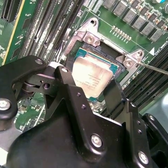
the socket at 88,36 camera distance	5 inches
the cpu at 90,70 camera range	6 inches
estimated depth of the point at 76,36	5 inches
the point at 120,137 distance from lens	3 inches
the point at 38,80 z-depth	4 inches
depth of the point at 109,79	6 inches
